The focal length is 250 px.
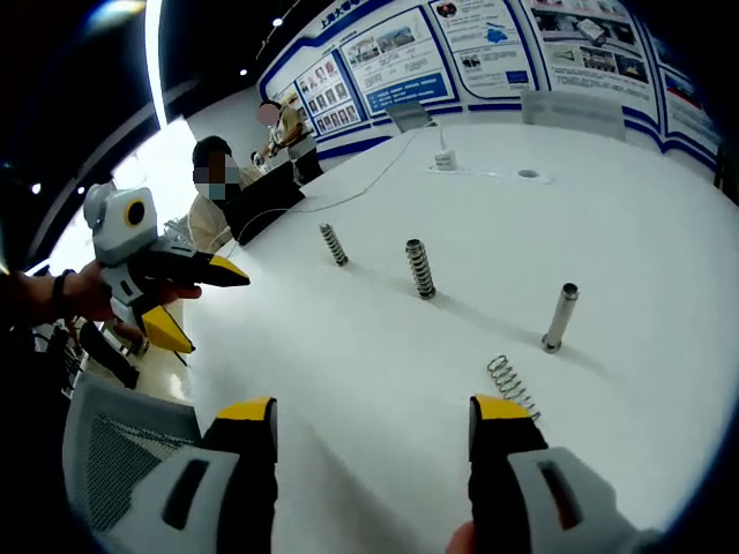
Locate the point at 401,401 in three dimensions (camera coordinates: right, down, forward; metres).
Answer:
(0.019, 0.081, 0.156)

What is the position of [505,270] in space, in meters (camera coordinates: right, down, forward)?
(0.124, -0.015, 0.207)

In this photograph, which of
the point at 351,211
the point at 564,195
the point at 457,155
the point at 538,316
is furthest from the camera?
the point at 457,155

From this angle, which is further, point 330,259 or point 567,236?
point 330,259

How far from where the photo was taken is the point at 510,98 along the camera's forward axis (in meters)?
1.27

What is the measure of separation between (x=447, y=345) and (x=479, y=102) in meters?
2.24

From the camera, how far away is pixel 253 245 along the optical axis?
512 mm

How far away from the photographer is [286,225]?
513 mm

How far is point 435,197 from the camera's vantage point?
0.36m

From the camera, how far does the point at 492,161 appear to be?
41.5cm

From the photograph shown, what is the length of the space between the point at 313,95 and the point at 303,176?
5.125 feet

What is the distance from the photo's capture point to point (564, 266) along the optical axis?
182mm

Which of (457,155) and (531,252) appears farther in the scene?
(457,155)

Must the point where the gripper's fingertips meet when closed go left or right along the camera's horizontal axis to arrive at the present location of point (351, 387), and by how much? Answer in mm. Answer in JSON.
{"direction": "left", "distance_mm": 22}

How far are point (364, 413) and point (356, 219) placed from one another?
313mm

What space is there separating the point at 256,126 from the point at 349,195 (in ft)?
15.01

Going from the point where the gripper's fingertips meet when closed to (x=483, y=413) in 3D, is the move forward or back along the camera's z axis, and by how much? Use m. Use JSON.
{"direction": "back", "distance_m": 0.049}

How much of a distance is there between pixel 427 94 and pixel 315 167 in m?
1.37

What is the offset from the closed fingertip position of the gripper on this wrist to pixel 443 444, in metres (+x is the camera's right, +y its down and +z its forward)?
(0.039, 0.037, -0.002)

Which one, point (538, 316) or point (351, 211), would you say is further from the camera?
point (351, 211)

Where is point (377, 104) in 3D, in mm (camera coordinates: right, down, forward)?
(28, -2035, 2165)

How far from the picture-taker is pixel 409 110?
1635 mm

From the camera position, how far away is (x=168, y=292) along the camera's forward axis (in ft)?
0.62

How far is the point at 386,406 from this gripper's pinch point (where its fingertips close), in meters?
0.04

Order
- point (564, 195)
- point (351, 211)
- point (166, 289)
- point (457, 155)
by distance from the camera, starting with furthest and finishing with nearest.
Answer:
1. point (457, 155)
2. point (351, 211)
3. point (564, 195)
4. point (166, 289)

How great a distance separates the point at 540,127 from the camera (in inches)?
22.66

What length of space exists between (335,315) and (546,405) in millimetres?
205
